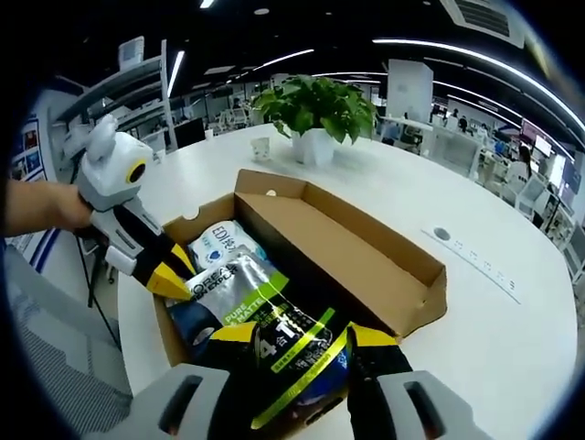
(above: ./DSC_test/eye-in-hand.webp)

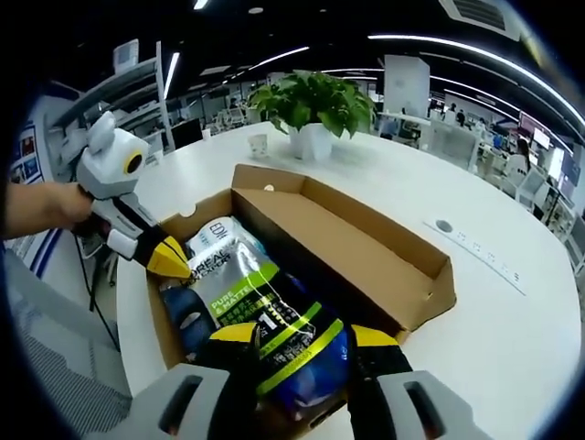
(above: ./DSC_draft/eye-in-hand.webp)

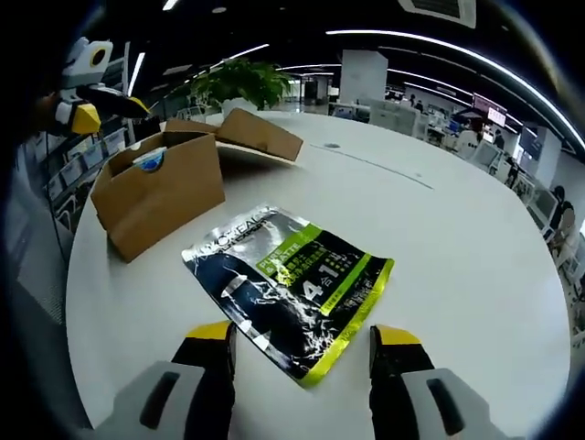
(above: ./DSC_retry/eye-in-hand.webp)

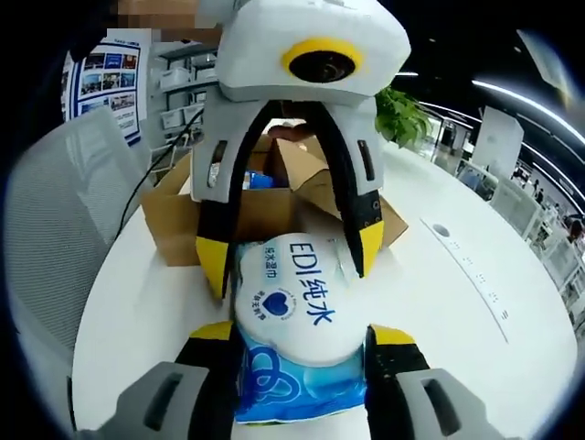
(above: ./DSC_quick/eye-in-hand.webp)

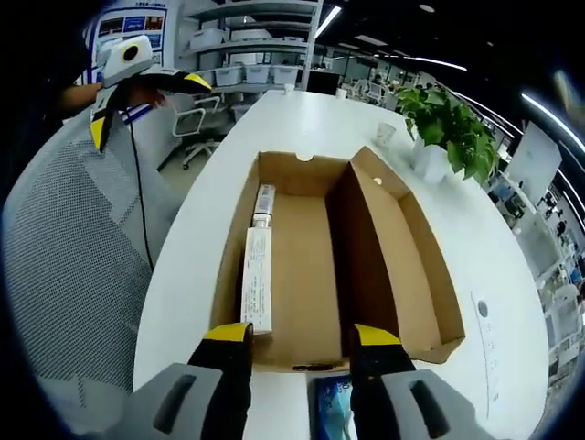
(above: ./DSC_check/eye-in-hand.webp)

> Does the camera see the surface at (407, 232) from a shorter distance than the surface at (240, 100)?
yes
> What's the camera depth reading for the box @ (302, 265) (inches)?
10.5 inches
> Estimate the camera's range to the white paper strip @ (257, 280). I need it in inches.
6.9 inches
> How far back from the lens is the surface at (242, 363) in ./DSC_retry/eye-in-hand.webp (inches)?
3.9 inches
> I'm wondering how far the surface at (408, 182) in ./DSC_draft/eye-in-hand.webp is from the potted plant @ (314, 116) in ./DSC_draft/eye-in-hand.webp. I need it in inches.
12.6 inches
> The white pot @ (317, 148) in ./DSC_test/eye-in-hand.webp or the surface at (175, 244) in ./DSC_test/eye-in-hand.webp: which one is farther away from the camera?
the white pot @ (317, 148) in ./DSC_test/eye-in-hand.webp
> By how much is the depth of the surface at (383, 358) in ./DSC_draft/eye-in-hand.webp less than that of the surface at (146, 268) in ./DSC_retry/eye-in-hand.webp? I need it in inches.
3.4 inches
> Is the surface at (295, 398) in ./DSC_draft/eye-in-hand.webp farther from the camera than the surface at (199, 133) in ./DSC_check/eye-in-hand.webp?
no
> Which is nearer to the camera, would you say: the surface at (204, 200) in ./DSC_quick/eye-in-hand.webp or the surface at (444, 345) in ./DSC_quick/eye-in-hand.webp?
the surface at (204, 200) in ./DSC_quick/eye-in-hand.webp
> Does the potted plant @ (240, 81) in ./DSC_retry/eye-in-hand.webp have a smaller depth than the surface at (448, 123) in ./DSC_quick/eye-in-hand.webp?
yes
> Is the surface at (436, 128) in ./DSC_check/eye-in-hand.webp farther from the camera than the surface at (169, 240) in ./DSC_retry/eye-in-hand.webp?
yes
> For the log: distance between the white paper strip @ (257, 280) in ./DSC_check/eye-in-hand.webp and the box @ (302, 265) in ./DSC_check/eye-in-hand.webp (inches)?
3.9 inches
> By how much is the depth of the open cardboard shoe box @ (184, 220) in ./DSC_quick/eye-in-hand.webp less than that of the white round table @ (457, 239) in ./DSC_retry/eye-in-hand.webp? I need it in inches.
1.1 inches
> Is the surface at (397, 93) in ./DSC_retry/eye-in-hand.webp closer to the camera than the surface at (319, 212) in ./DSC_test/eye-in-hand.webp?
no
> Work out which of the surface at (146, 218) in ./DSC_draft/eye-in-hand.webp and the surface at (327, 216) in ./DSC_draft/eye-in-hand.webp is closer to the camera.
the surface at (146, 218) in ./DSC_draft/eye-in-hand.webp
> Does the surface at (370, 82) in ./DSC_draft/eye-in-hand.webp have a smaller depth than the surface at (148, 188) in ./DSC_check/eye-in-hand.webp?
no
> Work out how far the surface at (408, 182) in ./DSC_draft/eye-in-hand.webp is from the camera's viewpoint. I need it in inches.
18.3 inches
